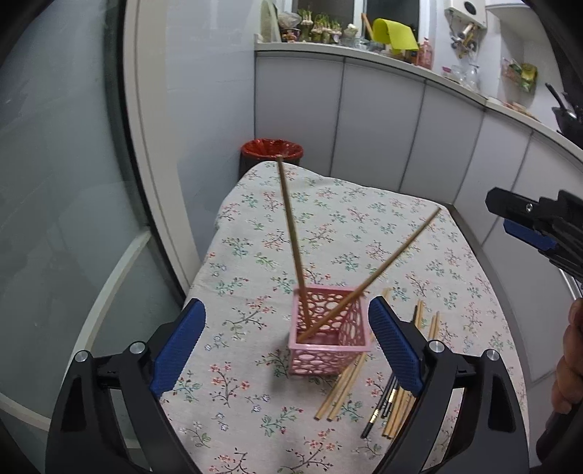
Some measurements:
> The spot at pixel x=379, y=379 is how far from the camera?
roughly 23.8 centimetres
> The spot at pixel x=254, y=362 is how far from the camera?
roughly 25.5 centimetres
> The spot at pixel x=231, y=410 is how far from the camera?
roughly 20.2 centimetres
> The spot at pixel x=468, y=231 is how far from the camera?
roughly 94.2 centimetres
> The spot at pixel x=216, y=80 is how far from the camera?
roughly 53.0 centimetres
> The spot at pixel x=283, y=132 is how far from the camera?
roughly 100.5 centimetres
